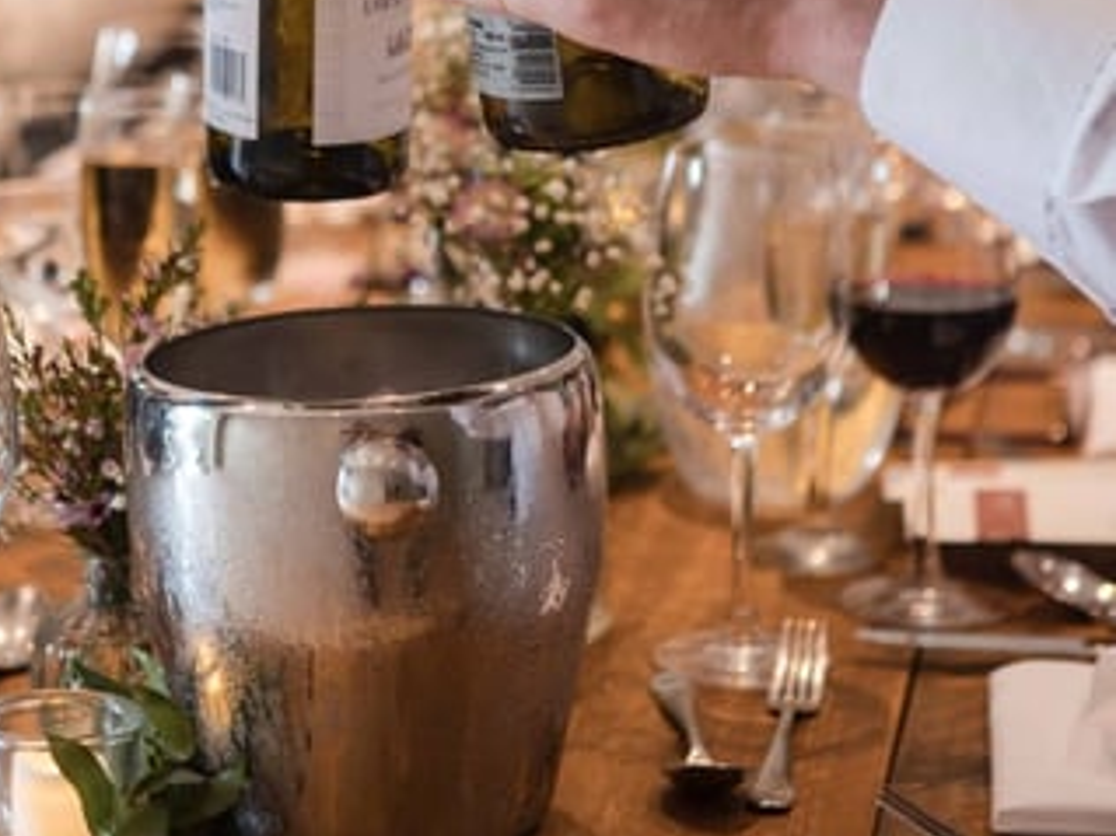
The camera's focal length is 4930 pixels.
As far as I can tell, the silver ice bucket is 157 centimeters from the camera.
The glass of red wine seen at (925, 355) appears at a camera distance of 191 centimeters.
From the viewpoint of this photo, pixel (355, 159) is 179 centimeters away.
A string stretched from pixel (264, 369) to the silver ice bucket seen at (369, 568) would measure 16 centimeters.
The actual distance between pixel (141, 778) and the glass of red wine seen at (925, 355) is close to 45 centimeters.
Pixel (141, 778) lies at roughly 158 centimeters from the camera.
Pixel (85, 505) lies at roughly 171 centimeters from the camera.
The z-distance from the camera to pixel (264, 369) is 171 centimeters.
